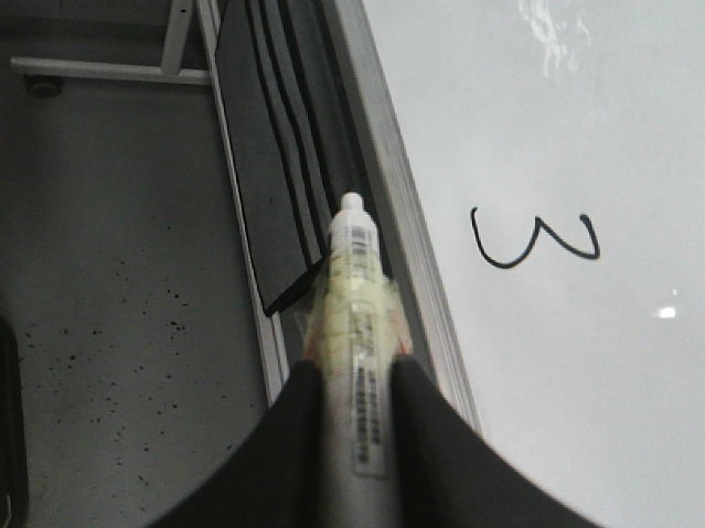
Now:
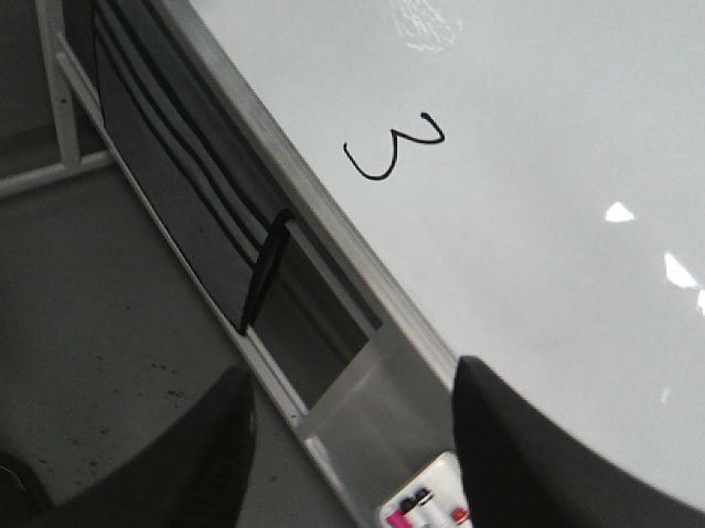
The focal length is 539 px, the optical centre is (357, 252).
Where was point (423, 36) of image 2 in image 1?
[621, 130]
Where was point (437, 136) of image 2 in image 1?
[591, 250]
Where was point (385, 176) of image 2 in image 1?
[508, 267]
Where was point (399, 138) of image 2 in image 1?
[543, 231]
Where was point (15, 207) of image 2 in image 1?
[101, 90]
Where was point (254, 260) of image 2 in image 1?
[313, 261]
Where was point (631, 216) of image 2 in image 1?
out of view
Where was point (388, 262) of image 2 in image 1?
[470, 360]
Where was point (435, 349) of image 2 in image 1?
hidden
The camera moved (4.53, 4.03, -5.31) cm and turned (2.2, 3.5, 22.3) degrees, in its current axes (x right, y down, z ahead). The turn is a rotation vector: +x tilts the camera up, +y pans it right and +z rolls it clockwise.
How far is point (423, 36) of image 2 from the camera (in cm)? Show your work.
Same point in image 1: (621, 130)
Lens distortion: small
Without the rotation = (621, 130) rotated by (-2.2, -3.5, -22.3) degrees = (520, 72)
Disparity in x = 520 - 423 = 97 px
Pixels from centre = 520 - 357 = 163 px
Depth = (focal length * move right - pixels from centre * move ahead) / disparity = (539 * 4.53 - 163 * (-5.31)) / 97 = (2441.67 - (-865.53)) / 97 = 3307.2 / 97 = 34.1 cm
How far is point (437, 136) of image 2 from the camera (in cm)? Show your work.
Same point in image 1: (591, 250)
Lens distortion: small
Without the rotation = (591, 250) rotated by (-2.2, -3.5, -22.3) degrees = (539, 190)
Disparity in x = 539 - 437 = 102 px
Pixels from centre = 539 - 357 = 182 px
Depth = (focal length * move right - pixels from centre * move ahead) / disparity = (539 * 4.53 - 182 * (-5.31)) / 102 = (2441.67 - (-966.42)) / 102 = 3408.09 / 102 = 33.4 cm
